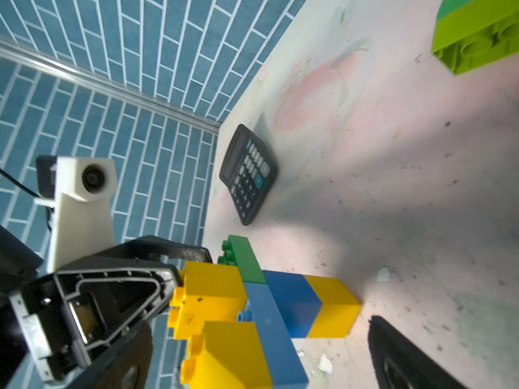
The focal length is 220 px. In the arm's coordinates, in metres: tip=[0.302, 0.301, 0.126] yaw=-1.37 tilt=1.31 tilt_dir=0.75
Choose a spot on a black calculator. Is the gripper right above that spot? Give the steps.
Black calculator: pixel (248, 175)
Going straight down, the gripper lands at: (414, 331)
Error right in the picture: about -0.191 m
Error up in the picture: about 0.225 m
Picture right, in the arm's axes = (cos(yaw), sin(yaw)) = (cos(-1.37), sin(-1.37)) = (0.199, -0.980)
Picture up, in the arm's axes = (-sin(yaw), cos(yaw)) = (0.980, 0.199)
Move = error right * picture right + error up * picture up = -0.191 * (0.199, -0.980) + 0.225 * (0.980, 0.199) = (0.182, 0.232) m
Target = tip + move = (0.302, 0.301) + (0.182, 0.232) = (0.484, 0.533) m
Length of the move = sqrt(0.182^2 + 0.232^2) = 0.295 m
Lined up (within 0.02 m)? 0.295 >= 0.02, so no
